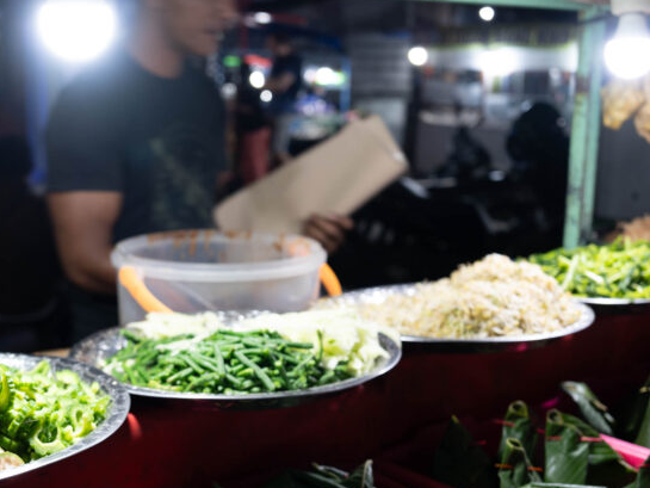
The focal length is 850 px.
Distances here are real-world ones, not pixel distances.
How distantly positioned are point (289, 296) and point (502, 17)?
39.0 feet

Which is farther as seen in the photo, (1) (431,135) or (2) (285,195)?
(1) (431,135)

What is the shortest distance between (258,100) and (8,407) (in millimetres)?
8124

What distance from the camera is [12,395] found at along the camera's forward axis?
1662mm

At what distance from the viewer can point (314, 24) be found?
1369cm

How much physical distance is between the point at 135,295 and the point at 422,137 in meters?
11.3

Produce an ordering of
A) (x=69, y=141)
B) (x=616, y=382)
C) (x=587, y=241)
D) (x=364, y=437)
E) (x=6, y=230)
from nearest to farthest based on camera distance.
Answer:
1. (x=364, y=437)
2. (x=616, y=382)
3. (x=69, y=141)
4. (x=587, y=241)
5. (x=6, y=230)

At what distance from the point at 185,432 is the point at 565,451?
1.07 meters

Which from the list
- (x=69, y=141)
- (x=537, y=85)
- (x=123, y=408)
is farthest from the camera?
(x=537, y=85)

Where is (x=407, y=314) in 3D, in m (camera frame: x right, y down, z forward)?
(0.26, 0.23, 2.78)

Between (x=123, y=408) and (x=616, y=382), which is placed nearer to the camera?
(x=123, y=408)

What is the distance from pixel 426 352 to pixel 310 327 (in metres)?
0.45

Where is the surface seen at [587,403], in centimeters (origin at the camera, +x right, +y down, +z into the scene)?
(84, 52, 281)

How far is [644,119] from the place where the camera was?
467 centimetres

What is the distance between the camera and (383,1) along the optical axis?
1439 centimetres

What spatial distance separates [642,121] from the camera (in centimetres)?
467

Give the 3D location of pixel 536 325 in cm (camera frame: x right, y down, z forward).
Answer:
(66, 26, 276)

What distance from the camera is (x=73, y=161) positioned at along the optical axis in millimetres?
3916

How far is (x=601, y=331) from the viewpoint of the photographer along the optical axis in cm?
340

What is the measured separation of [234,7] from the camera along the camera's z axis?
4312mm

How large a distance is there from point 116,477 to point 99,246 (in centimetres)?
221

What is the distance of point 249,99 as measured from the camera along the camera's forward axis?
30.1 ft

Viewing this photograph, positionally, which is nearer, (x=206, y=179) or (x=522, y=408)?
(x=522, y=408)
